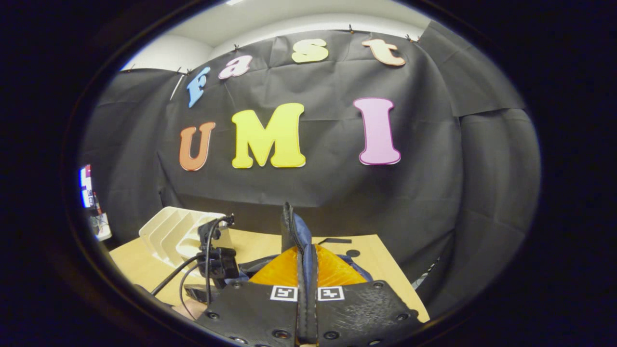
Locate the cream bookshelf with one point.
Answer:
(168, 236)

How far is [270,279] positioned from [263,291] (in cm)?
1.8

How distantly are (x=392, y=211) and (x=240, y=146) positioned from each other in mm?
760

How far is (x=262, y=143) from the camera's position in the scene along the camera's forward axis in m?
0.66

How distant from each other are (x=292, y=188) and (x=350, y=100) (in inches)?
19.09

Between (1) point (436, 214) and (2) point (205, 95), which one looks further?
(2) point (205, 95)

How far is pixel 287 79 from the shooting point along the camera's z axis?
1.929 feet

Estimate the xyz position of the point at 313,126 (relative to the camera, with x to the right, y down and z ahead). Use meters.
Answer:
(0.032, -0.278, 0.589)

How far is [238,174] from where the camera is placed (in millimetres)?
703

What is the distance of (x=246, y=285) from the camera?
6.7 centimetres

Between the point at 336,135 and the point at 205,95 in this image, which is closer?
the point at 336,135

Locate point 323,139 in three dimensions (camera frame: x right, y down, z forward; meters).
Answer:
(0.070, -0.216, 0.587)

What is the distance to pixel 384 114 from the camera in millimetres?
495

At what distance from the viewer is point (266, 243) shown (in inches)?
25.98

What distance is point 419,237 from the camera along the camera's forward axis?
1.853 feet

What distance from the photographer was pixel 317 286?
73 mm

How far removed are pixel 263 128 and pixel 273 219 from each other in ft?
1.53

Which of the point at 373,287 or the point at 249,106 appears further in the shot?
the point at 249,106
